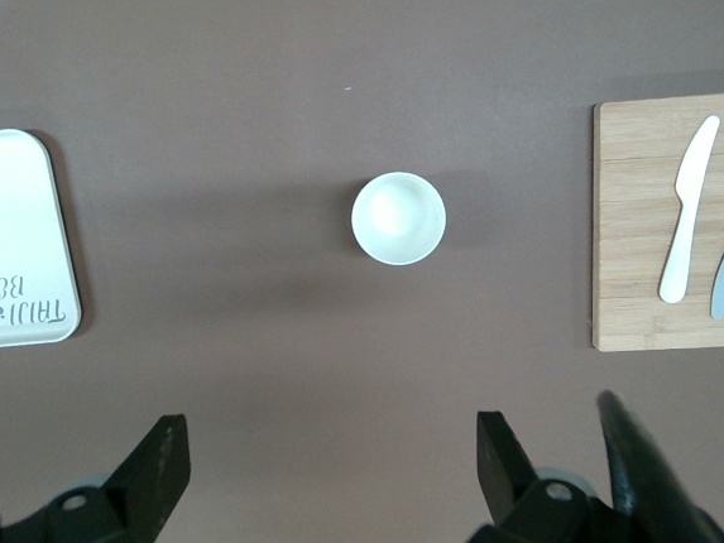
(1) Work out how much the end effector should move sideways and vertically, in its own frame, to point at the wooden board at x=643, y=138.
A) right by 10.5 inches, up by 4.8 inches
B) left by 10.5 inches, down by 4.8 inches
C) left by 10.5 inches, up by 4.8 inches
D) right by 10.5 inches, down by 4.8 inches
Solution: A) right by 10.5 inches, up by 4.8 inches
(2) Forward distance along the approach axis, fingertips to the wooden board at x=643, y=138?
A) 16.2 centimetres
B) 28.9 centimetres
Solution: B) 28.9 centimetres
